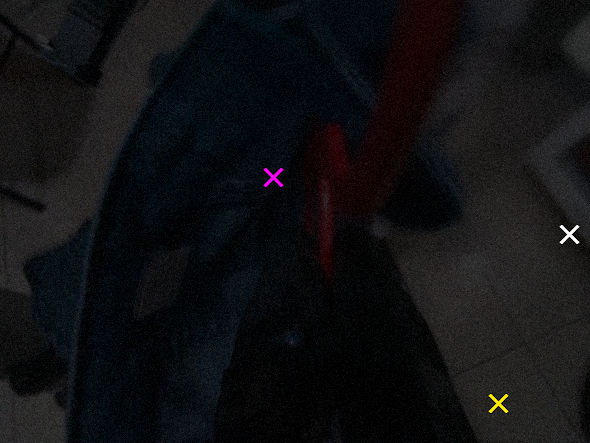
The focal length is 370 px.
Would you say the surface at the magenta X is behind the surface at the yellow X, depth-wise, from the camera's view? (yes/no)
No
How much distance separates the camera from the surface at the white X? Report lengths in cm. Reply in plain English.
Looking through the camera, the surface at the white X is about 104.9 centimetres away.
